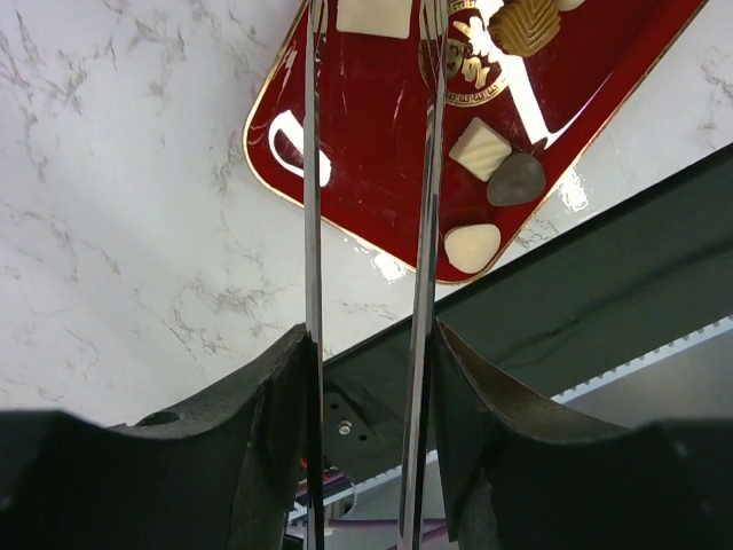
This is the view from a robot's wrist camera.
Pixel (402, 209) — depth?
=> 28.1 cm.
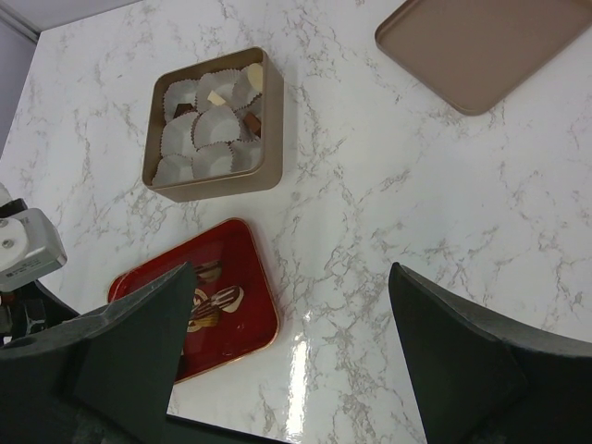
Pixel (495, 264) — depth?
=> 35.9 cm.
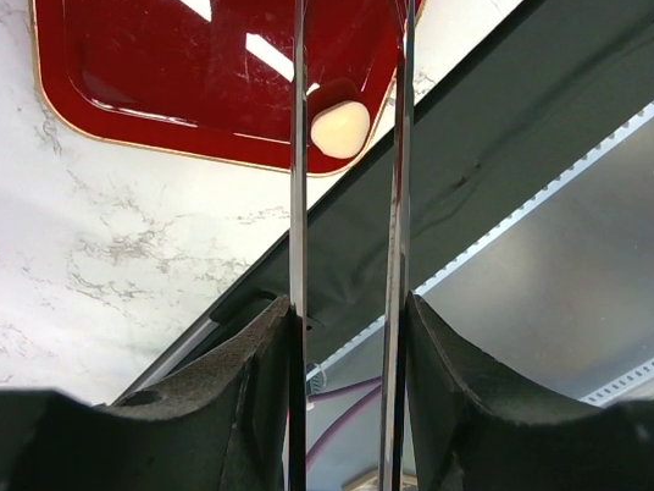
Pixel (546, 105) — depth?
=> 29.2 cm.
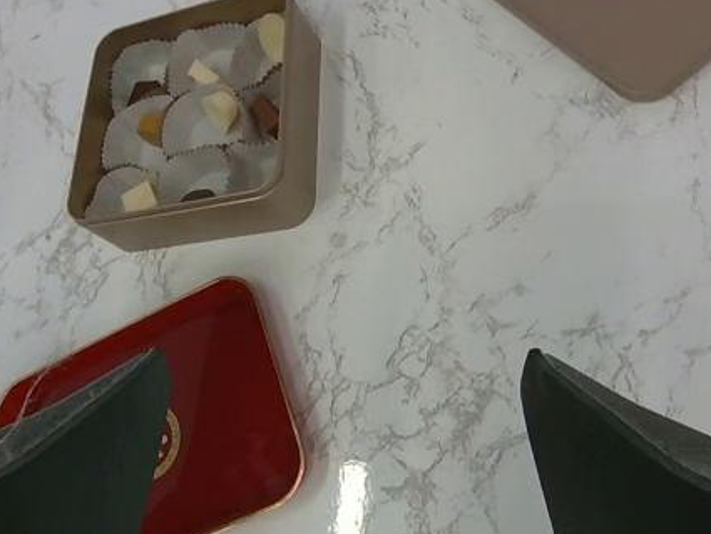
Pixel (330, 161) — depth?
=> 50.2 cm.
